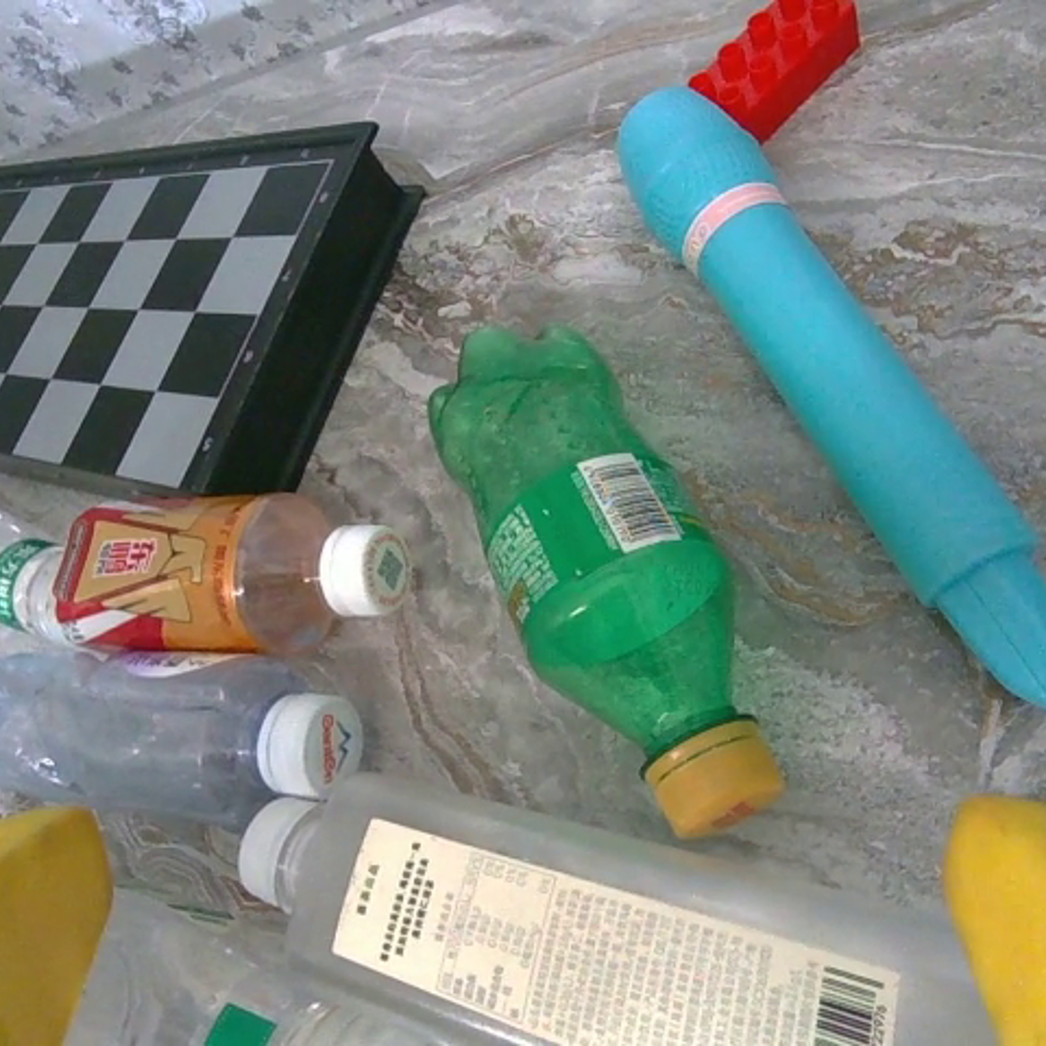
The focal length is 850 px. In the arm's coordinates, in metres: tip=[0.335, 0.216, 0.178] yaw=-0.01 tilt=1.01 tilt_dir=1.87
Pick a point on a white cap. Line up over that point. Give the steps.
White cap: pixel (365, 565)
Going straight down, the gripper lands at: (750, 907)
Gap right in the image ~ -0.108 m
Gap up in the image ~ 0.105 m
Image right, in the arm's axes = (cos(yaw), sin(yaw)) = (cos(-0.01), sin(-0.01)) = (1.000, -0.010)
Image up, in the arm's axes = (-sin(yaw), cos(yaw)) = (0.010, 1.000)
Move = gap right * image right + gap up * image up = -0.108 * (1.000, -0.010) + 0.105 * (0.010, 1.000) = (-0.107, 0.106) m
New position = tip + move = (0.335, 0.216) + (-0.107, 0.106) = (0.228, 0.322) m
Length of the move = sqrt((-0.107)**2 + 0.106**2) = 0.151 m
Lined up before moving (within 0.02 m)? 0.151 >= 0.02, so no
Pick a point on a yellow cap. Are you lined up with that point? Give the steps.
Yellow cap: pixel (718, 779)
Going straight down, the gripper lands at: (750, 907)
Gap right in the image ~ -0.005 m
Gap up in the image ~ 0.028 m
Image right, in the arm's axes = (cos(yaw), sin(yaw)) = (cos(-0.01), sin(-0.01)) = (1.000, -0.010)
Image up, in the arm's axes = (-sin(yaw), cos(yaw)) = (0.010, 1.000)
Move = gap right * image right + gap up * image up = -0.005 * (1.000, -0.010) + 0.028 * (0.010, 1.000) = (-0.005, 0.028) m
New position = tip + move = (0.335, 0.216) + (-0.005, 0.028) = (0.330, 0.244) m
Length of the move = sqrt((-0.005)**2 + 0.028**2) = 0.028 m
Lined up (within 0.02 m)? 0.028 >= 0.02, so no
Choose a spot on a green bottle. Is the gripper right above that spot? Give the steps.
Green bottle: pixel (615, 582)
Going straight down, the gripper lands at: (750, 907)
Gap right in the image ~ -0.021 m
Gap up in the image ~ 0.075 m
Image right, in the arm's axes = (cos(yaw), sin(yaw)) = (cos(-0.01), sin(-0.01)) = (1.000, -0.010)
Image up, in the arm's axes = (-sin(yaw), cos(yaw)) = (0.010, 1.000)
Move = gap right * image right + gap up * image up = -0.021 * (1.000, -0.010) + 0.075 * (0.010, 1.000) = (-0.020, 0.075) m
New position = tip + move = (0.335, 0.216) + (-0.020, 0.075) = (0.315, 0.291) m
Length of the move = sqrt((-0.020)**2 + 0.075**2) = 0.078 m
Lined up (within 0.02 m)? 0.078 >= 0.02, so no
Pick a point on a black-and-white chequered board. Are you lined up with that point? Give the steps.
Black-and-white chequered board: pixel (83, 314)
Going straight down, the gripper lands at: (750, 907)
Gap right in the image ~ -0.281 m
Gap up in the image ~ 0.274 m
Image right, in the arm's axes = (cos(yaw), sin(yaw)) = (cos(-0.01), sin(-0.01)) = (1.000, -0.010)
Image up, in the arm's axes = (-sin(yaw), cos(yaw)) = (0.010, 1.000)
Move = gap right * image right + gap up * image up = -0.281 * (1.000, -0.010) + 0.274 * (0.010, 1.000) = (-0.278, 0.277) m
New position = tip + move = (0.335, 0.216) + (-0.278, 0.277) = (0.057, 0.493) m
Length of the move = sqrt((-0.278)**2 + 0.277**2) = 0.392 m
Lined up (within 0.02 m)? 0.392 >= 0.02, so no
